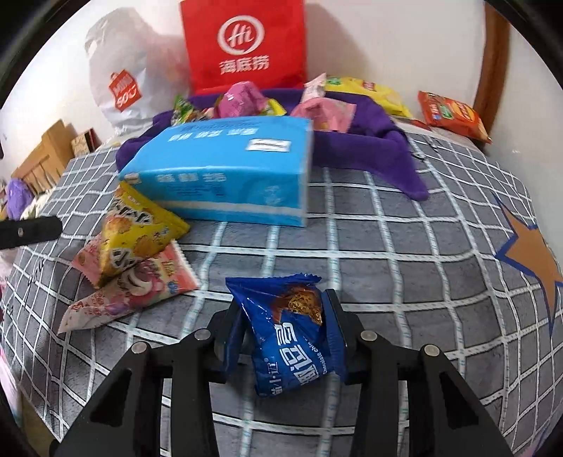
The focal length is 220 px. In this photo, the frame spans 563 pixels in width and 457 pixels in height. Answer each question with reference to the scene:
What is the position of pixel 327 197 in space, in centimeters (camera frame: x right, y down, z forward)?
(3.5, -3.6, 18.3)

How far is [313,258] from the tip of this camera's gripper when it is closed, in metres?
0.033

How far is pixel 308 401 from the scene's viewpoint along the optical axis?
88 mm

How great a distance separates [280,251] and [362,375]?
0.100 metres

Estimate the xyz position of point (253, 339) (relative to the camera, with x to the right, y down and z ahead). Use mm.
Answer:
(-16, 48, 94)

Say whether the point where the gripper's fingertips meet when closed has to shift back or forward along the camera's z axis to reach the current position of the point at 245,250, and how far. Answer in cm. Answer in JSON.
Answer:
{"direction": "forward", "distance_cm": 2.2}

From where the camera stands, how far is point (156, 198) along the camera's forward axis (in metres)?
0.153

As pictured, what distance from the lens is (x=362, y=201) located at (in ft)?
0.584

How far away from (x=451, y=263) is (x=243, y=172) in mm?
167

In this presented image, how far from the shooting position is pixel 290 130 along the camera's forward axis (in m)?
0.145

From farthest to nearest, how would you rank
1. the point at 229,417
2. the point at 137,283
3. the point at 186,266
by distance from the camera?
the point at 186,266 → the point at 137,283 → the point at 229,417

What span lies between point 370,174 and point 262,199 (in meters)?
0.126

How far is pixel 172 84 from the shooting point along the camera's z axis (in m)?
0.319

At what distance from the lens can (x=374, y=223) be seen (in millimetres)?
162

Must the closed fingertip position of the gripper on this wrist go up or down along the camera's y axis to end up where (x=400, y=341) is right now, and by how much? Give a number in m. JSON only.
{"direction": "down", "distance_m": 0.023}

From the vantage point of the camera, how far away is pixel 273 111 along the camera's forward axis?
0.249 metres

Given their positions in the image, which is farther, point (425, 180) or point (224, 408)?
point (425, 180)

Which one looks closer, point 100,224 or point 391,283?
point 391,283

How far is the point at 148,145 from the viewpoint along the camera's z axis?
15.5cm

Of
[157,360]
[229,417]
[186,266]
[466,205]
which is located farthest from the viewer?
[466,205]

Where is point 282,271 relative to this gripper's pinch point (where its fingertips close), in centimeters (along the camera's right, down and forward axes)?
(-0.4, -1.5, 1.0)

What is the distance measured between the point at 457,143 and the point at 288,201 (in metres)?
0.378

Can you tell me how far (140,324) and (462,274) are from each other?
234 millimetres

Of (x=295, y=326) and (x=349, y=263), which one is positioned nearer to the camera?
(x=295, y=326)

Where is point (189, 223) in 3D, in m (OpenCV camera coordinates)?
(-0.082, -0.013, 0.170)

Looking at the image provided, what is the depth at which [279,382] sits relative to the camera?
0.280ft
